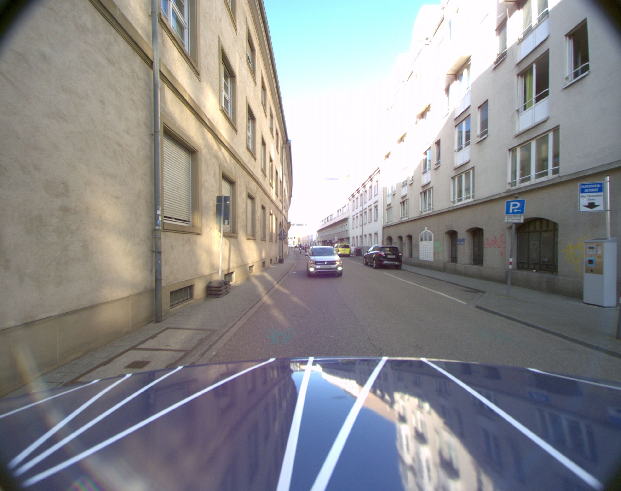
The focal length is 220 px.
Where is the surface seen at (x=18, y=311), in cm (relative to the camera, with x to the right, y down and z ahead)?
(-312, 67, 232)

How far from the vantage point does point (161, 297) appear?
4481 mm

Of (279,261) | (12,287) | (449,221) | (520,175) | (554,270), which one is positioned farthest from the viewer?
(279,261)

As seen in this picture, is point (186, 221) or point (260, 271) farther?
point (260, 271)

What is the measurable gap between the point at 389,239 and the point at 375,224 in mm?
4100

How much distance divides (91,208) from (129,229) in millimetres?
691

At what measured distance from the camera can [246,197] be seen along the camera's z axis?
10.1m

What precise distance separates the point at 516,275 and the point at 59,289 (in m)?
11.9

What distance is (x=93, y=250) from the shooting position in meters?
3.12

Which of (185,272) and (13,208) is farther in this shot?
(185,272)

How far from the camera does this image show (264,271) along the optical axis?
13554 millimetres

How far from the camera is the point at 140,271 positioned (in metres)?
3.95

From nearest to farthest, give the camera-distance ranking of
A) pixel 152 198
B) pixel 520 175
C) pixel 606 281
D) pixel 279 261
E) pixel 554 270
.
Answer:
pixel 152 198, pixel 606 281, pixel 554 270, pixel 520 175, pixel 279 261

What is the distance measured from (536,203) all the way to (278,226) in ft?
55.4

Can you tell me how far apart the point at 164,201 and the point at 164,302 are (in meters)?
2.20

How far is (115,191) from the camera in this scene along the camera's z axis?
11.4ft

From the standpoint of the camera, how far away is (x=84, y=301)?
9.81 ft

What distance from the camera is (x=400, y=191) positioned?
18.4 metres

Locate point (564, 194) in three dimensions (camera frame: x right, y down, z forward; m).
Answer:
(6.89, -1.45, 5.96)

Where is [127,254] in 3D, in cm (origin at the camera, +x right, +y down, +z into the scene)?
(-312, 12, 370)

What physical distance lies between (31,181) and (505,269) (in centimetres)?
1233

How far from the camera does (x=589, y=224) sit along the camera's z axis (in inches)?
228

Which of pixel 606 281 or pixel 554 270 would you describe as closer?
pixel 606 281
